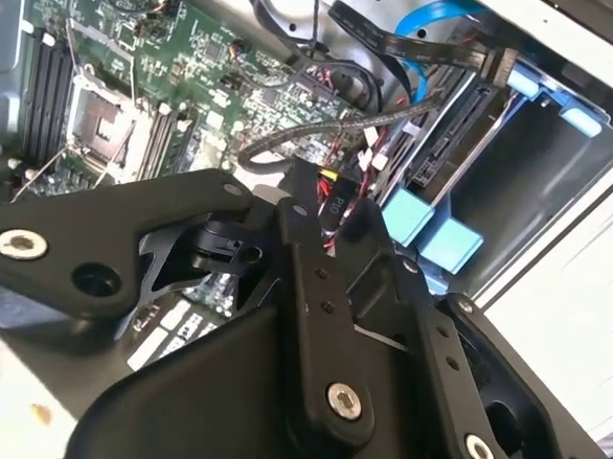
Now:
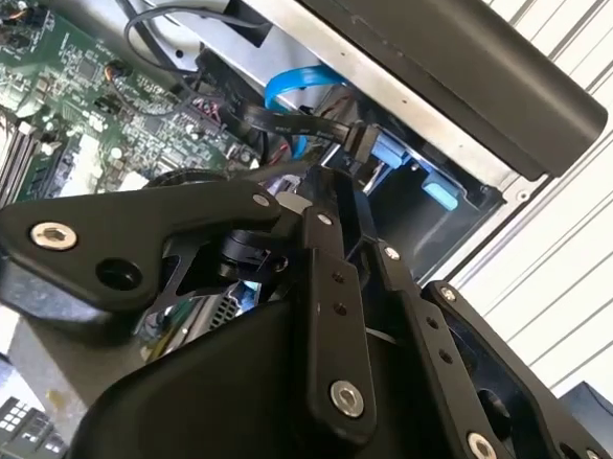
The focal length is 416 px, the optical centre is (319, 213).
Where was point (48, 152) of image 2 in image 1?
[183, 128]
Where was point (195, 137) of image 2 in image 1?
[309, 105]
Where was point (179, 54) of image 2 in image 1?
[292, 28]
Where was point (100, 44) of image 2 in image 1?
[224, 26]
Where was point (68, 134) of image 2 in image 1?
[197, 112]
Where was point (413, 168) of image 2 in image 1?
[543, 104]
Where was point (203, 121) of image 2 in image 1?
[316, 89]
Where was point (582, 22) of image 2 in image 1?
out of view
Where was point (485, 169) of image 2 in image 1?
out of view
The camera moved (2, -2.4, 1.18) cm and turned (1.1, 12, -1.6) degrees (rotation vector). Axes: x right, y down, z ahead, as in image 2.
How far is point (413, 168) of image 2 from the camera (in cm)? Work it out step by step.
In image 1: (543, 104)
Lens distortion: small
Without the rotation = (543, 104) rotated by (-1.1, -12, 1.6) degrees = (442, 126)
Parallax in y = 126 − 168 = -42 px
Pixels from centre = 126 − 213 = -87 px
Depth = (focal length × move down − pixels from centre × move ahead) / parallax = (416 × (-2.4) − (-87) × 1.18) / (-42) = (-998.4 − (-102.66)) / (-42) = -895.74 / (-42) = 21.3 cm
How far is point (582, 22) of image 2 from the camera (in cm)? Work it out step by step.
In image 1: out of view, so can't triangulate
Estimated depth ≈ 27.9 cm
